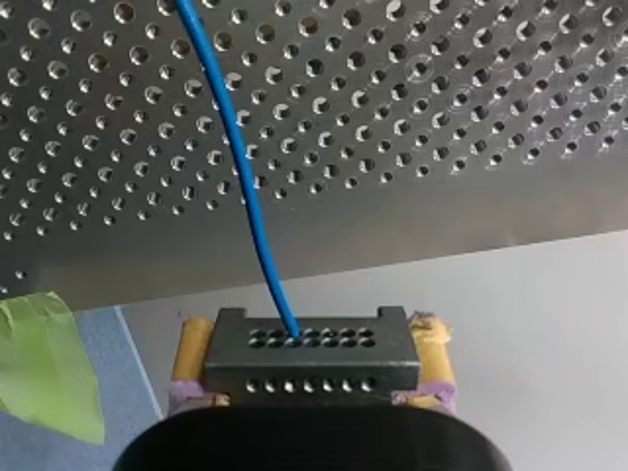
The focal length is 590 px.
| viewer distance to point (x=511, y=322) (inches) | 16.7 |
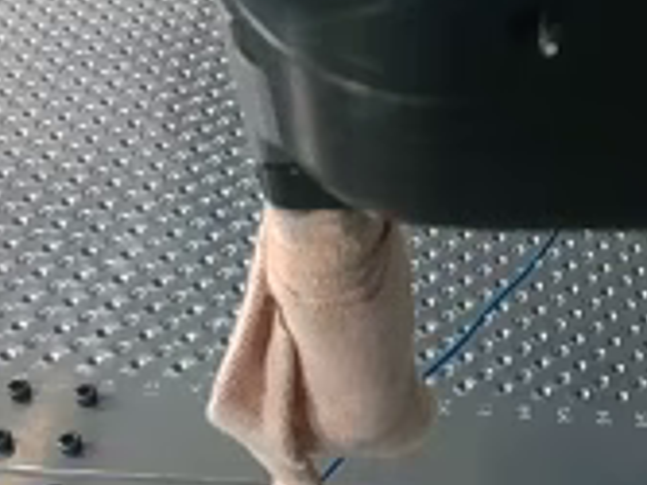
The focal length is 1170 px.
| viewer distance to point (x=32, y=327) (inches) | 24.0 |
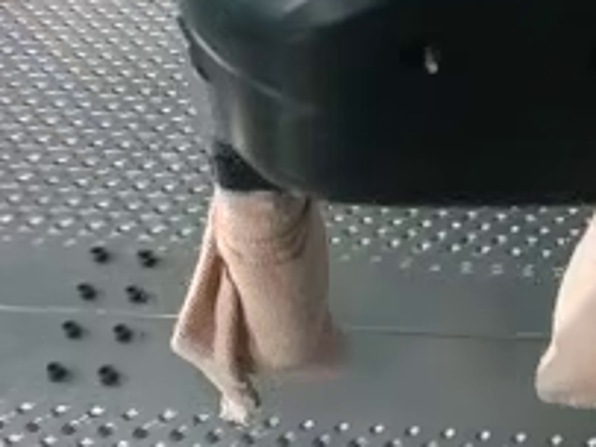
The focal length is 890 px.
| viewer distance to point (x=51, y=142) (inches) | 26.6 |
